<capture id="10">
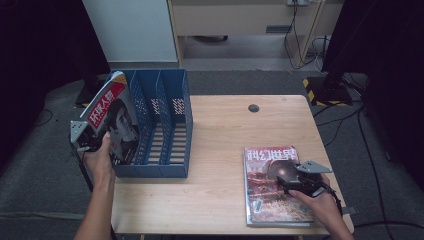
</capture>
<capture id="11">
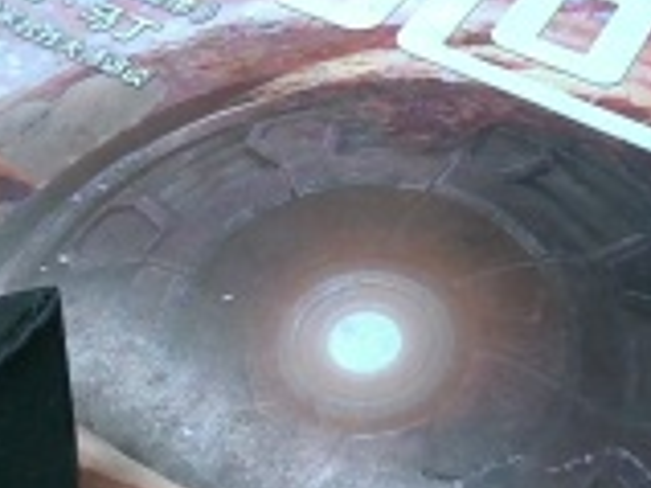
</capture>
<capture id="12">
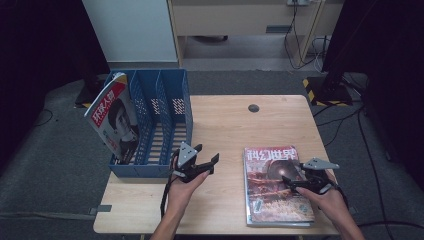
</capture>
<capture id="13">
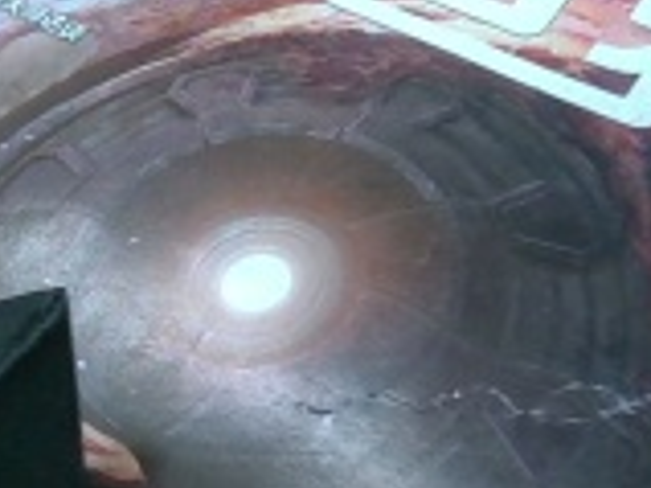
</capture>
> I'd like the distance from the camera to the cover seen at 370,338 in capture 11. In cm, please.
10.8 cm
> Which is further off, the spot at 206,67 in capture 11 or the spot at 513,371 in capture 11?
the spot at 206,67 in capture 11
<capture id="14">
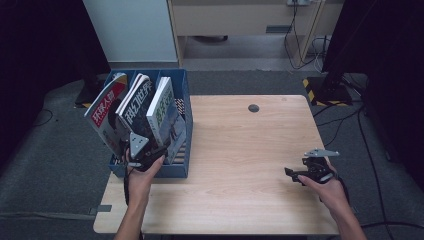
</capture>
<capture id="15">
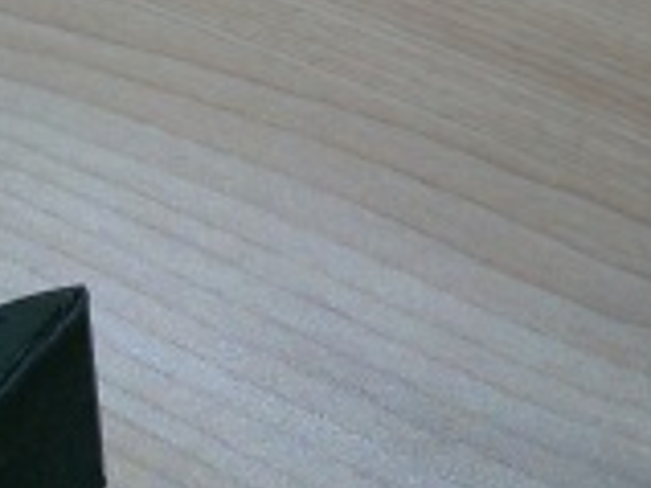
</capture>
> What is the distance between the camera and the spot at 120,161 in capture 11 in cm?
12.8 cm
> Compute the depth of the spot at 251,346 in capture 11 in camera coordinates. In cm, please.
10.9 cm
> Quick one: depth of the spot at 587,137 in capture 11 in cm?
12.6 cm
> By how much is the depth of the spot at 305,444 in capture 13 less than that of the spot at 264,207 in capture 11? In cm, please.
2.2 cm
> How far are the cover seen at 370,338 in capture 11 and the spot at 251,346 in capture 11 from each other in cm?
1.4 cm
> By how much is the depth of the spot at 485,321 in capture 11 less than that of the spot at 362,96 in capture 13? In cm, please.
2.2 cm
